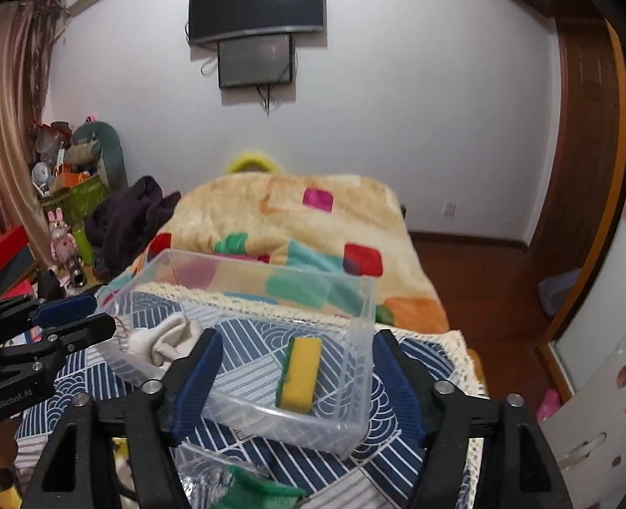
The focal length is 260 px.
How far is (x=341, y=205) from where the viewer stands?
74.0 cm

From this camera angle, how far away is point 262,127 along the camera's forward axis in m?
1.354

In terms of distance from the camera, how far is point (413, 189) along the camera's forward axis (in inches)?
61.18

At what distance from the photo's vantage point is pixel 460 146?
138.1 centimetres

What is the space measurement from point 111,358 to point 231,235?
475 mm

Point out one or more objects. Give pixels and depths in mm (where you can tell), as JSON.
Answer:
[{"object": "blue-patterned cloth", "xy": [389, 474], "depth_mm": 155}, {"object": "colourful blanket", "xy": [286, 217], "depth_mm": 652}, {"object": "clear plastic bin", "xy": [364, 319]}, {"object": "green cloth", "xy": [251, 507]}, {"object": "white cloth", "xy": [162, 338], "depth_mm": 199}, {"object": "yellow-green sponge", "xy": [301, 373], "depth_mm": 205}]

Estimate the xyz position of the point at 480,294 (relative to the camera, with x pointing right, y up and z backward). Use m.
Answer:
(0.980, -0.216, -1.306)

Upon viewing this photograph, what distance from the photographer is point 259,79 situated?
1137 millimetres

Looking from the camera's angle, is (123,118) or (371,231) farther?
(123,118)

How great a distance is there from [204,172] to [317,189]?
1036 millimetres

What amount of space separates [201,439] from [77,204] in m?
1.599

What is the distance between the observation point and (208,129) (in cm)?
133.9

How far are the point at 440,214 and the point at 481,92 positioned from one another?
0.901 meters

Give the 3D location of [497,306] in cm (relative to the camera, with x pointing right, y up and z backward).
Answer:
(106.0, -27.3, -122.1)

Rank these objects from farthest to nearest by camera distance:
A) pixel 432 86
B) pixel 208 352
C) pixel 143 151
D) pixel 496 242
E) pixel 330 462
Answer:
pixel 496 242 → pixel 143 151 → pixel 432 86 → pixel 330 462 → pixel 208 352

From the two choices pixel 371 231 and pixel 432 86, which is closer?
pixel 371 231

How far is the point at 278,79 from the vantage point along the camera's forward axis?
45.11 inches

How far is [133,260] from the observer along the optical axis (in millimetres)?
636
